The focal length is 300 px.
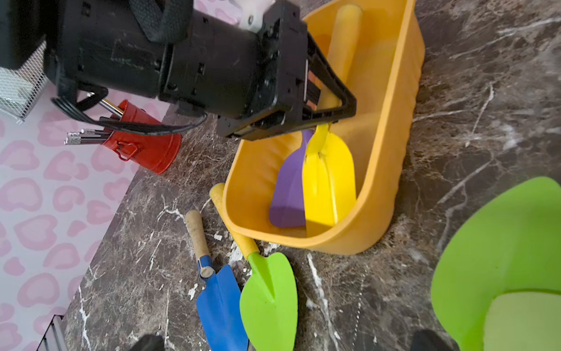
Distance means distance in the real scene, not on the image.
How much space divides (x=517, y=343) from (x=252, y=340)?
202mm

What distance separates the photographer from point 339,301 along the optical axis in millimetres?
247

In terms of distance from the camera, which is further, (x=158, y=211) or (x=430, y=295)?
(x=158, y=211)

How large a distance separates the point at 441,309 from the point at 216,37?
0.201 meters

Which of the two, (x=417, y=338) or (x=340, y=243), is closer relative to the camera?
(x=417, y=338)

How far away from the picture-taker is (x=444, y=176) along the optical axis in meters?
0.233

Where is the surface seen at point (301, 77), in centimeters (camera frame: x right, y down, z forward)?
(1.3, -5.6, 18.8)

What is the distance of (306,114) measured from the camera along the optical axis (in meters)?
0.212

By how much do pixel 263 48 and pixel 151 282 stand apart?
39.6cm

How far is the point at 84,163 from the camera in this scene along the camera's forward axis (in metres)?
0.697

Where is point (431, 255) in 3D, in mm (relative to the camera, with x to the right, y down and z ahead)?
(108, 54, 215)

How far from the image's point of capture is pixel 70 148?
67.8 centimetres

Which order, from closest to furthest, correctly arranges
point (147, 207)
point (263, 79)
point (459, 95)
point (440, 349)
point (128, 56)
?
point (440, 349), point (128, 56), point (263, 79), point (459, 95), point (147, 207)

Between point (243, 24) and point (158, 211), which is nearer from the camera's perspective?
point (243, 24)

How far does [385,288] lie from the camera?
22.7 centimetres

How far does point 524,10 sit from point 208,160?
0.421 meters

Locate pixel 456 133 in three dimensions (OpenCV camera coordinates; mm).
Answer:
(141, -31, 242)

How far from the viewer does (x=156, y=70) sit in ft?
0.507

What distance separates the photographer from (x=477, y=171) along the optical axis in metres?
0.219

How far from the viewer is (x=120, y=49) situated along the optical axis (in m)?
0.143

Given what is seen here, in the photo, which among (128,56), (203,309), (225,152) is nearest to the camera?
(128,56)

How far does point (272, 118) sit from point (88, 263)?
0.715m

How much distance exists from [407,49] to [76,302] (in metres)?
0.731
